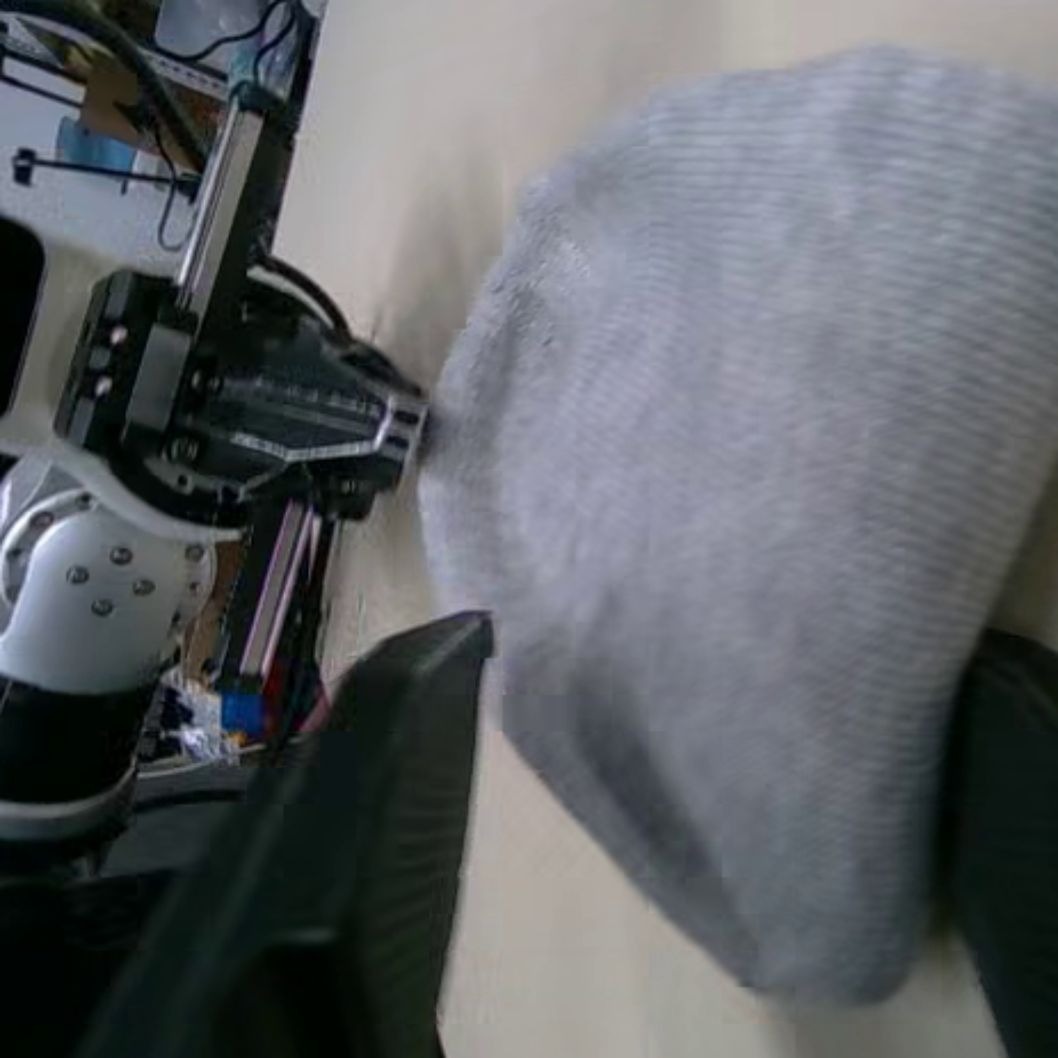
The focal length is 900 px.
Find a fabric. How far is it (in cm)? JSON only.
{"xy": [773, 366], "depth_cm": 8.7}
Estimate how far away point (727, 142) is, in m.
0.101
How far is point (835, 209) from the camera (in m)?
0.083
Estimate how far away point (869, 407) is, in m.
0.077
